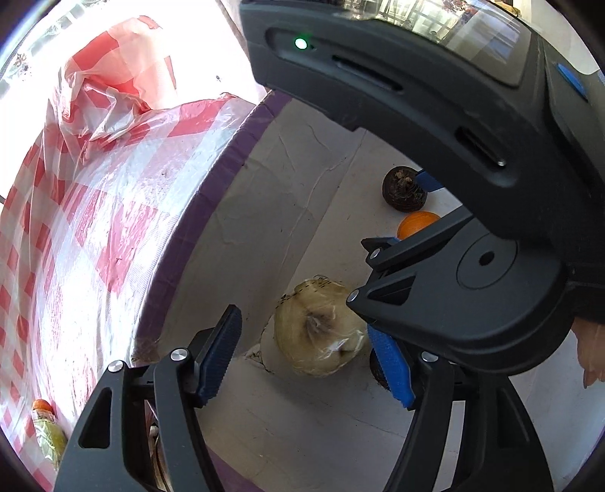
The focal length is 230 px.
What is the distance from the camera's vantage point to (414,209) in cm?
17.4

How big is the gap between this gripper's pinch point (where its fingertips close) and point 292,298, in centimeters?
2.7

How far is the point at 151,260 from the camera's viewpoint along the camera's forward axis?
0.312 ft

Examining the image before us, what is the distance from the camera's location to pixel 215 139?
0.376 ft

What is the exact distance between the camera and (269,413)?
15.1 centimetres

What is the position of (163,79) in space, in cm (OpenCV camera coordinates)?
(-18.6, -22.8, 20.3)

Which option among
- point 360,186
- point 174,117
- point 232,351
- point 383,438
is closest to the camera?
point 232,351

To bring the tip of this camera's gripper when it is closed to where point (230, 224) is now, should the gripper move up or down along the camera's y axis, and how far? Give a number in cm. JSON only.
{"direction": "up", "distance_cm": 4.9}

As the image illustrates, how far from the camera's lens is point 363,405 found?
13.8 cm

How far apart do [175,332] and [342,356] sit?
9.4 cm

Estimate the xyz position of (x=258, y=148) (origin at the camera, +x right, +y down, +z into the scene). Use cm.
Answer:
(-2.5, -5.7, 11.9)

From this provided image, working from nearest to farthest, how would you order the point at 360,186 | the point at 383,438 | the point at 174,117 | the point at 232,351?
the point at 232,351, the point at 383,438, the point at 174,117, the point at 360,186

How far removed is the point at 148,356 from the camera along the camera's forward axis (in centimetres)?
7.9

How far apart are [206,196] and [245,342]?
0.11 metres

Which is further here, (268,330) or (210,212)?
(268,330)

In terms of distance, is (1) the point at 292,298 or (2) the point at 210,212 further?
(1) the point at 292,298

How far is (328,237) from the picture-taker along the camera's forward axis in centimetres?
19.7

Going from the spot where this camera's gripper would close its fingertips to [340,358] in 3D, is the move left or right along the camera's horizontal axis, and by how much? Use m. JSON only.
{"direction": "right", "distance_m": 0.022}

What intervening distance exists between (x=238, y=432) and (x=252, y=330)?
9.9 centimetres

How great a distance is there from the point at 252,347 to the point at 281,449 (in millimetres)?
93

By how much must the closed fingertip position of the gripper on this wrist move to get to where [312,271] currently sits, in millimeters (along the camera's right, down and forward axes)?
(7, -18, 60)

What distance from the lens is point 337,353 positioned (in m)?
0.13

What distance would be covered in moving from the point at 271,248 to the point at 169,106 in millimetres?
265

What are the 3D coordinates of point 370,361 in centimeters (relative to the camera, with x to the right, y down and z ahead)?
(4.6, 7.6, 14.3)

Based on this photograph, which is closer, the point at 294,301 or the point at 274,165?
the point at 274,165

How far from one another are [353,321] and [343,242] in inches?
3.00

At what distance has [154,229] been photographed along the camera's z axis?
0.336 ft
